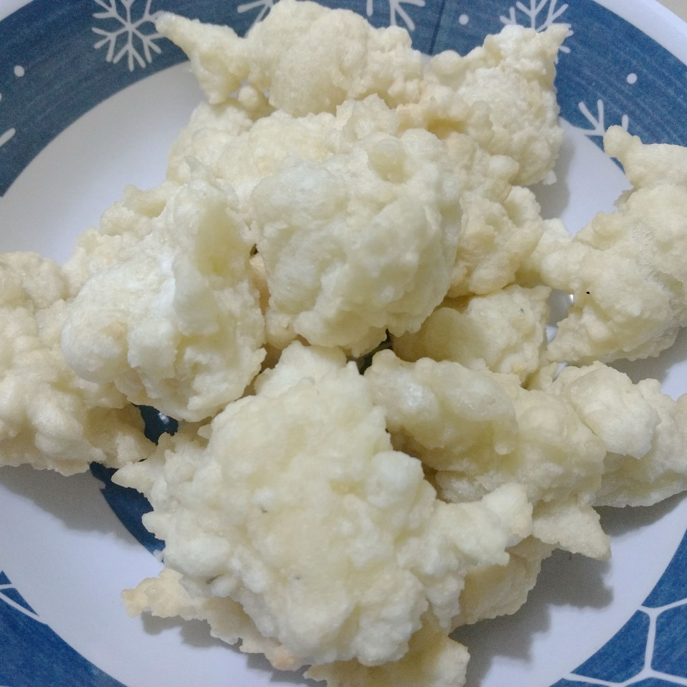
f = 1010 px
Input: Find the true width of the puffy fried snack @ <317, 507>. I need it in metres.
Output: ~0.078 m.
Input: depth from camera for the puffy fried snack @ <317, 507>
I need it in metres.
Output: ~0.234 m.
